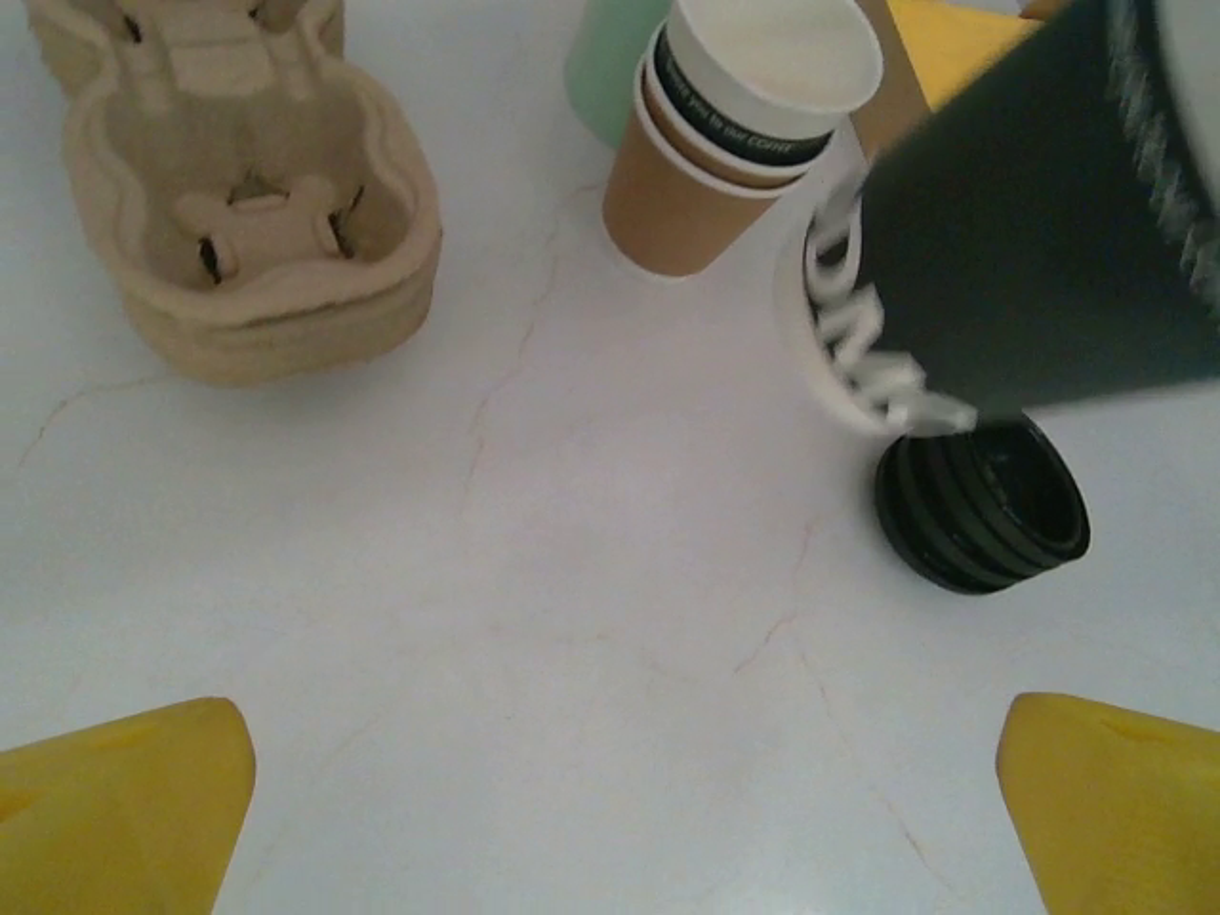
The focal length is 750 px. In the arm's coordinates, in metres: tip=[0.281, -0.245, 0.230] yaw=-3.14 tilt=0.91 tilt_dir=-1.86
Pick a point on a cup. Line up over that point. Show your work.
Cup: at (772, 71)
Spot straight below the gripper: (430, 767)
Error right in the image ≈ 0.086 m
Error up in the image ≈ 0.231 m
Image right, in the arm's axes = (cos(yaw), sin(yaw)) = (cos(-3.14), sin(-3.14)) = (-1.000, -0.002)
Image up, in the arm's axes = (-sin(yaw), cos(yaw)) = (0.002, -1.000)
Move = error right × image right + error up × image up = 0.086 × (-1.000, -0.002) + 0.231 × (0.002, -1.000) = (-0.086, -0.231) m
Goal = tip + move = (0.281, -0.245) + (-0.086, -0.231) = (0.195, -0.476) m
Distance to move = √((-0.086)² + (-0.231)²) = 0.246 m
Lined up already (within 0.02 m)? 0.246 ≥ 0.02, so no
